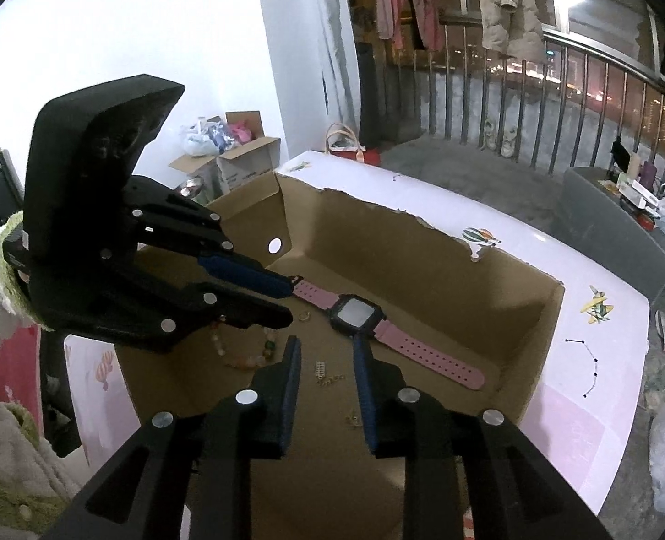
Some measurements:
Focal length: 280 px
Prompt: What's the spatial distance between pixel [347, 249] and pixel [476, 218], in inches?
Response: 9.1 inches.

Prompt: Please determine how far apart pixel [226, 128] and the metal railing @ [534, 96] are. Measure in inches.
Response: 76.4 inches.

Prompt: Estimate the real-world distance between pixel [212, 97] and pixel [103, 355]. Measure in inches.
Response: 61.4 inches.

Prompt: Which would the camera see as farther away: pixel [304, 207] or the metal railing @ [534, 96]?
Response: The metal railing @ [534, 96].

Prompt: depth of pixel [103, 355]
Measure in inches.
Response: 10.6 inches.

